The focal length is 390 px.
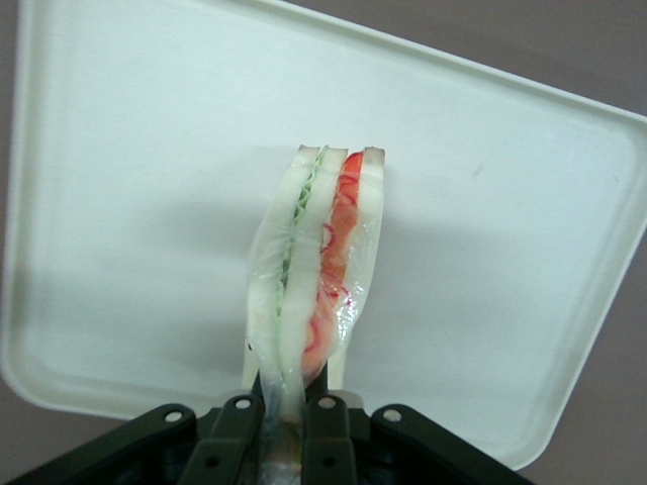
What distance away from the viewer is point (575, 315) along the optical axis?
0.277 m

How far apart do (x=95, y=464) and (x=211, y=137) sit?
6.96 inches

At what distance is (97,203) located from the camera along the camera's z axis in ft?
0.751

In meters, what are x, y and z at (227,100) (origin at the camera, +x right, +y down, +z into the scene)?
(-0.056, -0.083, 0.221)

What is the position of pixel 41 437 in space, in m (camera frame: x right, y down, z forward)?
(-0.193, 0.128, 0.265)

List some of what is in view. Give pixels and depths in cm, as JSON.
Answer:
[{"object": "sandwich", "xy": [314, 278], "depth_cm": 13.9}]

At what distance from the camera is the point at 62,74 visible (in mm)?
210

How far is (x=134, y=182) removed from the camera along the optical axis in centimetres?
22.8

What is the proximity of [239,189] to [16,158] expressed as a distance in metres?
0.124

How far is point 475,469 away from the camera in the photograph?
89 millimetres

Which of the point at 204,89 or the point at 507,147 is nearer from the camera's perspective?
the point at 204,89

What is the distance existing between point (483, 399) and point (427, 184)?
6.58 inches

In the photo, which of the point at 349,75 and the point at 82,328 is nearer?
the point at 349,75

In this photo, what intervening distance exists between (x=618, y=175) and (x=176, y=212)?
281 mm

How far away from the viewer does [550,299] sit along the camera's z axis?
0.272 metres

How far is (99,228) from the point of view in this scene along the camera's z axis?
0.763 feet

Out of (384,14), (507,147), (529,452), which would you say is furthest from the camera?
(529,452)

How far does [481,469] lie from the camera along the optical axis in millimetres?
89
